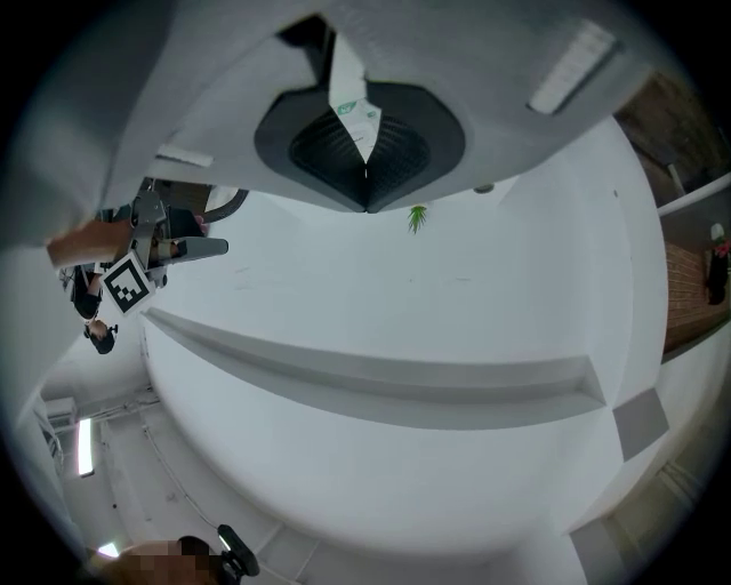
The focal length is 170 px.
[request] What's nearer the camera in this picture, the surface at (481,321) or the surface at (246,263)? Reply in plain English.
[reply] The nearer to the camera, of the surface at (481,321) and the surface at (246,263), is the surface at (481,321).
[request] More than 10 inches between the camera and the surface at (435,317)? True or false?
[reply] true
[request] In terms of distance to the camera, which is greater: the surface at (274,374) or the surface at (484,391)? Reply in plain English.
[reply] Between the surface at (274,374) and the surface at (484,391), the greater distance from the camera belongs to the surface at (274,374).
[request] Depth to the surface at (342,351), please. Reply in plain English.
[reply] The z-distance from the camera to the surface at (342,351) is 26.5 inches.
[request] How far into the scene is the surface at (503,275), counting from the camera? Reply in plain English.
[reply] The depth of the surface at (503,275) is 19.6 inches.
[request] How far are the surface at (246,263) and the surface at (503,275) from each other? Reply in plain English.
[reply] Between the surface at (246,263) and the surface at (503,275), the distance is 47.3 inches.
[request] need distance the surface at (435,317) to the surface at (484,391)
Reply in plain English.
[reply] The distance of the surface at (435,317) from the surface at (484,391) is about 13.5 inches.
